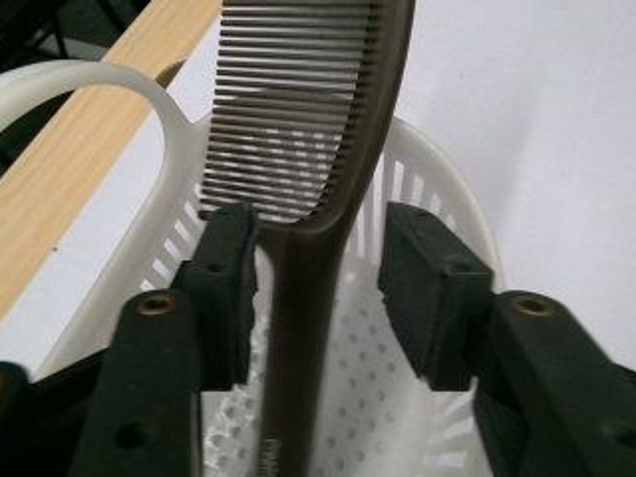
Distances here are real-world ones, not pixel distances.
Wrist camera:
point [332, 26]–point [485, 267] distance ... 6.2 centimeters
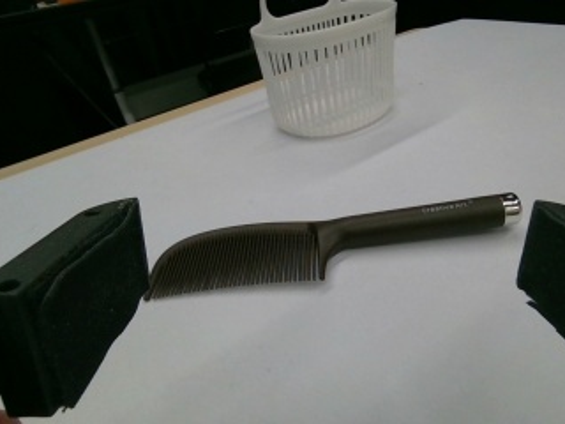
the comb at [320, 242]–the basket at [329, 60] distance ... 16.5 centimeters
